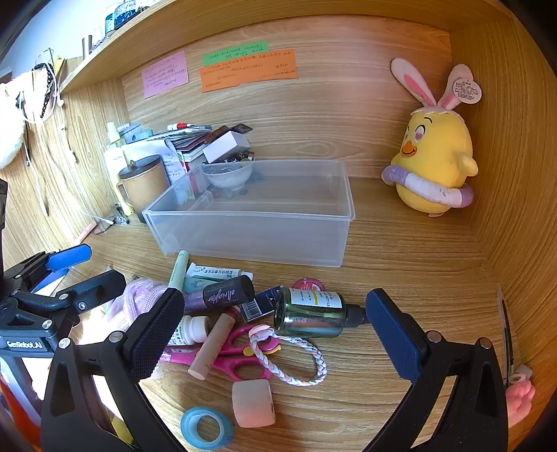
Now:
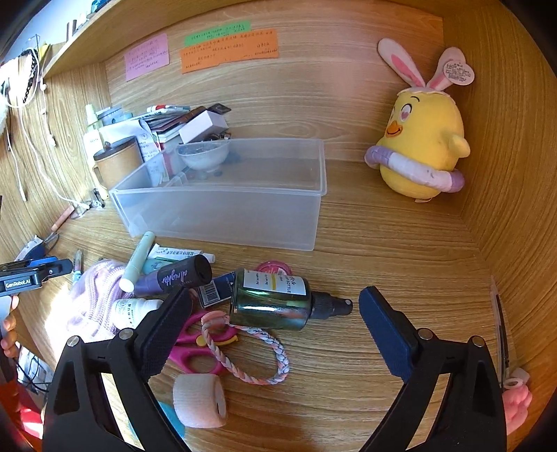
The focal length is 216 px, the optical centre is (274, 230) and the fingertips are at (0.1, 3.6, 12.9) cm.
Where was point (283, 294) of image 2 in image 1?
[323, 308]
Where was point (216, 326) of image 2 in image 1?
[262, 338]
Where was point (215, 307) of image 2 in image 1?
[258, 321]
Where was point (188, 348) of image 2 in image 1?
[235, 358]
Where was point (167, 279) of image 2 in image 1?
[214, 297]
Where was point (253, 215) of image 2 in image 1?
[288, 237]
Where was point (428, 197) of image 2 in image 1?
[440, 212]
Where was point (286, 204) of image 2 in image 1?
[319, 228]
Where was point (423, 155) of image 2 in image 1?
[436, 175]
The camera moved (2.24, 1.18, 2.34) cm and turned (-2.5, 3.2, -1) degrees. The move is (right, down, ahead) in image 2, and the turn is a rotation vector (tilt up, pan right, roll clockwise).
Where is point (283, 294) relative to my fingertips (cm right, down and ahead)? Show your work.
In image 1: (323, 308)
Lens distortion: too large to triangulate
Depth: about 13.7 cm
Right of the camera = (x - centre x) * depth / focal length = (283 - 274) * 13.7 / 216 = 0.6 cm
Down from the camera = (y - centre y) * depth / focal length = (294 - 230) * 13.7 / 216 = 4.1 cm
Offset = (right, down, depth) - fingertips = (0.6, 4.1, 13.7) - (0.1, 3.6, 12.9) = (0.5, 0.5, 0.8) cm
Is that point where the fingertips would close? maybe
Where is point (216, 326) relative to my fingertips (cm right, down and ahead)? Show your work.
In image 1: (262, 338)
Lens distortion: too large to triangulate
Depth: about 14.9 cm
Right of the camera: about -4.5 cm
Down from the camera: about 7.3 cm
Offset = (right, down, depth) - fingertips = (-4.5, 7.3, 14.9) - (0.1, 3.6, 12.9) = (-4.6, 3.7, 2.0) cm
Is that point where the fingertips would close? no
